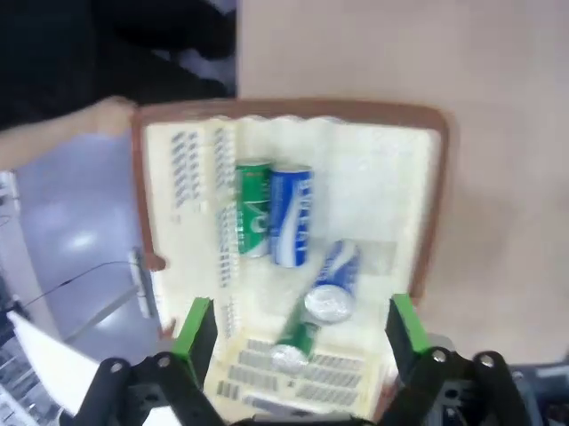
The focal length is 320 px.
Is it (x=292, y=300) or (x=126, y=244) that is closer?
(x=292, y=300)

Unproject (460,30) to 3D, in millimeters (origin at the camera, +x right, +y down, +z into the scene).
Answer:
(215, -229, 304)

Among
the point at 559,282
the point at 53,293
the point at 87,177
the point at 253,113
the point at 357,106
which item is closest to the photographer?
the point at 357,106

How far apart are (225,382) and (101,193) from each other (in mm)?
1613

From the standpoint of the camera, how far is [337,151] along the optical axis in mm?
402

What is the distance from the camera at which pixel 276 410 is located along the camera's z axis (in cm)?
37.5

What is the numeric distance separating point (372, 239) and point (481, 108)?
8.88 inches

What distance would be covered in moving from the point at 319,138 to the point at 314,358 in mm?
333

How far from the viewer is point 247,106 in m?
0.214

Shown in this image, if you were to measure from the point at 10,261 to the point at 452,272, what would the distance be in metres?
3.363

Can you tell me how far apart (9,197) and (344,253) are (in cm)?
284.4

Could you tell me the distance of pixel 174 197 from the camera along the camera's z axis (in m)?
0.316

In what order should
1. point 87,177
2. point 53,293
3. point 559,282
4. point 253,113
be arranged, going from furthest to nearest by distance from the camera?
point 53,293, point 87,177, point 559,282, point 253,113

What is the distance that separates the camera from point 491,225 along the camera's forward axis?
0.368 metres

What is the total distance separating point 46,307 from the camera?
233.8 cm

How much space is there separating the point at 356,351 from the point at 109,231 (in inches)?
67.21

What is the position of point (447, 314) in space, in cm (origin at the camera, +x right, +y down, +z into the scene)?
(24.4, 14.3, 42.4)

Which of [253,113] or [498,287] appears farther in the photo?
[498,287]

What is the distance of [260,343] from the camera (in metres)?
0.512

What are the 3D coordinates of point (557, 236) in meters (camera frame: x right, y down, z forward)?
(0.386, 0.025, 0.336)

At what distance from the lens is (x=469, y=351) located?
1.412ft

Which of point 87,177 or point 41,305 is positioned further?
point 41,305

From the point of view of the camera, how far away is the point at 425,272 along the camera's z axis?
21.2cm
